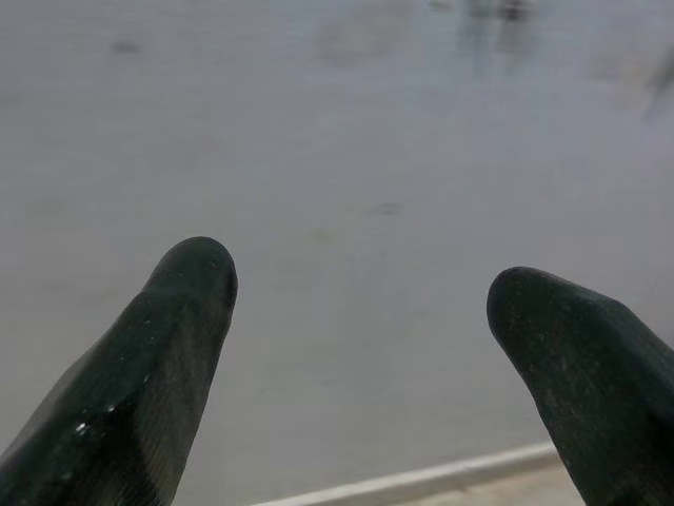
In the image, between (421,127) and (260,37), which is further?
(421,127)

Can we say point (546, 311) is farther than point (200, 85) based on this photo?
No

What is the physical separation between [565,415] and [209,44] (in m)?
0.330

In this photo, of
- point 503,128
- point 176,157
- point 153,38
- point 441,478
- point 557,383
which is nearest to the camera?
point 557,383

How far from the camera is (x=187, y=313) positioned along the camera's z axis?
2.78 inches

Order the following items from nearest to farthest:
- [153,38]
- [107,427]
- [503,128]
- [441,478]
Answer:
[107,427], [153,38], [503,128], [441,478]

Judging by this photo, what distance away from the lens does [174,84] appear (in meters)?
0.325

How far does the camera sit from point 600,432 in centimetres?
6.7

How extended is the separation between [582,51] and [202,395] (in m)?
0.440

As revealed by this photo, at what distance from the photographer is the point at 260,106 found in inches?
13.74

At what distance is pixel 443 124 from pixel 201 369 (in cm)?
36.5

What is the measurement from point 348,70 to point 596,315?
0.318 meters

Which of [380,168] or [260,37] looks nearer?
[260,37]

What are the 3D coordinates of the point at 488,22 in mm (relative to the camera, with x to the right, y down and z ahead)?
(121, -186, 348)

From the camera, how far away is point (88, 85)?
313 millimetres

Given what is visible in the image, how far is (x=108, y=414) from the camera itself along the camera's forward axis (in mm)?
54

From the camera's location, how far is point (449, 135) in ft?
1.318

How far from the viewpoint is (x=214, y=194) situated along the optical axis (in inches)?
15.11

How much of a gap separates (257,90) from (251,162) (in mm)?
63

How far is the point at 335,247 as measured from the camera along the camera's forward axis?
448 millimetres

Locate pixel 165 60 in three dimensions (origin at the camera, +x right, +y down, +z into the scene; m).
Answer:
(-0.129, -0.140, 0.314)

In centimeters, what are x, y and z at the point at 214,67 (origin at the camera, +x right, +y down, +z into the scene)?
(-9.6, -13.9, 32.4)
